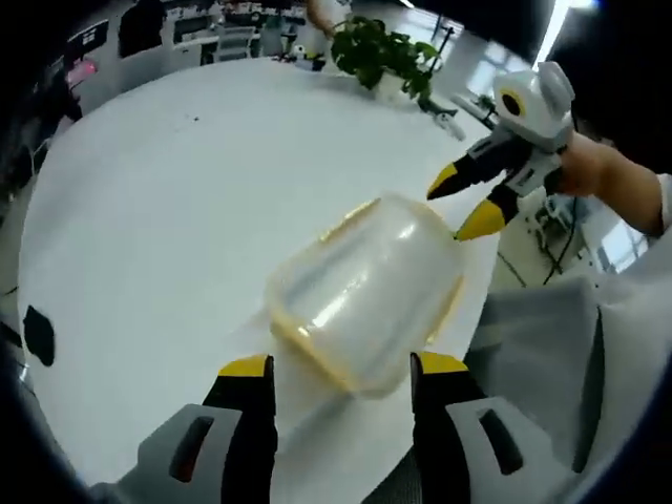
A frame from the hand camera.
Between the spot at (456, 215) and the spot at (328, 372), which is nearer the lens?
Answer: The spot at (328, 372).
camera to the spot at (260, 96) distance pls
Answer: 42.4 centimetres.
Does the spot at (363, 425) lie farther from the camera than the spot at (335, 213)?
Answer: No.
how far is it the spot at (328, 372) to the spot at (335, 213)
Answer: 18.4 centimetres.
